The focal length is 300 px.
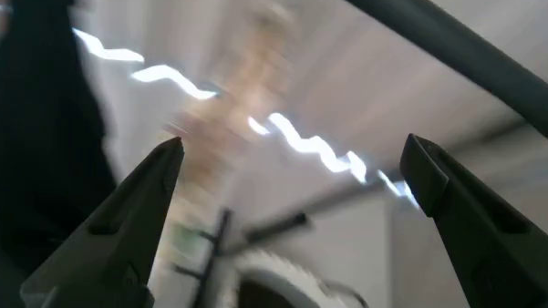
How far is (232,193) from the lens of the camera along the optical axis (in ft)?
4.185

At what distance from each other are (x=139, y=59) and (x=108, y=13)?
21.6cm

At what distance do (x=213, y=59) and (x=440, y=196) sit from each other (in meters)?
1.156

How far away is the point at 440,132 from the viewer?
3.995 ft

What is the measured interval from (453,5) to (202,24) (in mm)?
778

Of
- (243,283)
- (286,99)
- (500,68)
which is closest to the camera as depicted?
(500,68)

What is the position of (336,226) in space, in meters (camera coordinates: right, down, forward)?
(0.301, 0.350, 1.438)

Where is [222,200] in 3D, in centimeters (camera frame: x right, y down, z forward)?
(-21.5, 19.6, 124.3)

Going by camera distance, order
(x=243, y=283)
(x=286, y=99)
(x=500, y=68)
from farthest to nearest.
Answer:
(x=286, y=99) > (x=243, y=283) > (x=500, y=68)

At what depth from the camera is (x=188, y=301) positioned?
106.1cm

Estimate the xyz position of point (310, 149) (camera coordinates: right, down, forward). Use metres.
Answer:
(0.185, -0.023, 1.498)

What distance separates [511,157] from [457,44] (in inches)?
52.75

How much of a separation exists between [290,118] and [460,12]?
786 mm

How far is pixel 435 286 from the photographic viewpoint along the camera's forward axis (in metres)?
1.253

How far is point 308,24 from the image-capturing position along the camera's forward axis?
0.936 meters

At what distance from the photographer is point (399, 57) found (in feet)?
3.141

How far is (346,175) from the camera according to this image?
1.549m

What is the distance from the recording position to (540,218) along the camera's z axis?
3.390 feet

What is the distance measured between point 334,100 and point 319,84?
10.3 centimetres

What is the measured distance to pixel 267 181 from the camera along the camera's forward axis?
1358 millimetres

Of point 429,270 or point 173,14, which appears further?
point 429,270

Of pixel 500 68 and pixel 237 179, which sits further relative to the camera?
pixel 237 179
